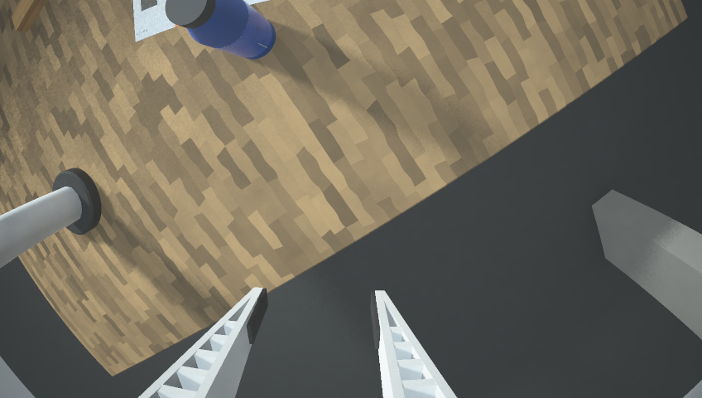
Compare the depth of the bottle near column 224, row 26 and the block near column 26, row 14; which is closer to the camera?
It's the bottle.

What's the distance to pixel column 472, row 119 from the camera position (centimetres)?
The camera is 31.4 centimetres from pixel column 472, row 119.

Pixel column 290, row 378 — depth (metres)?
Maybe 1.549 metres.

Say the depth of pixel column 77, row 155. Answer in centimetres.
33.2 centimetres, roughly.

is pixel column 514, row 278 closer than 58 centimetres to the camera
nope

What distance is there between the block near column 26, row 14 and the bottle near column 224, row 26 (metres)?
Around 0.398 metres, point to point.

